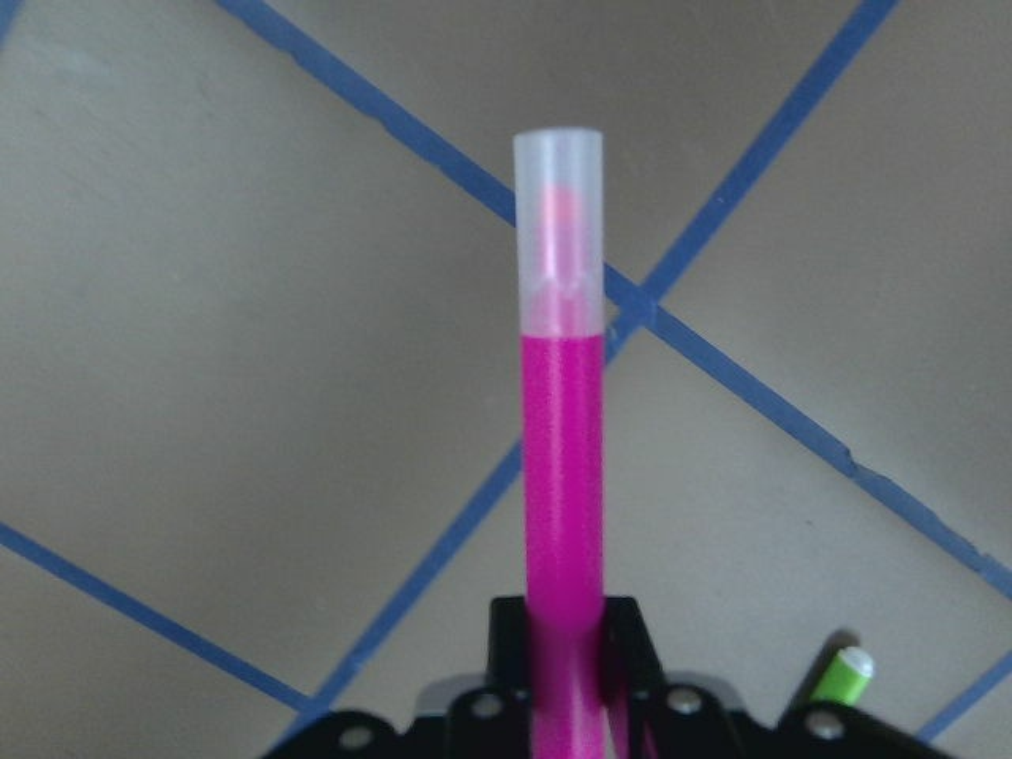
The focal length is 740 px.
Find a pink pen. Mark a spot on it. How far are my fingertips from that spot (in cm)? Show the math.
Where the fingertips would meet: pixel (563, 644), depth ≈ 16.0 cm
Pink pen: pixel (557, 158), depth ≈ 13.3 cm
Forward = object depth − fingertip depth = 13.3 − 16.0 = -2.7 cm
Right of the fingertips ≈ -0.3 cm
Down from the fingertips ≈ -9.8 cm
Distance = √(forward² + right² + down²) = √((-2.7)² + (-0.3)² + (-9.8)²) = 10.2 cm
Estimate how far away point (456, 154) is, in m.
0.266
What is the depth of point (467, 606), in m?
0.331
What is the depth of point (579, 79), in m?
0.258
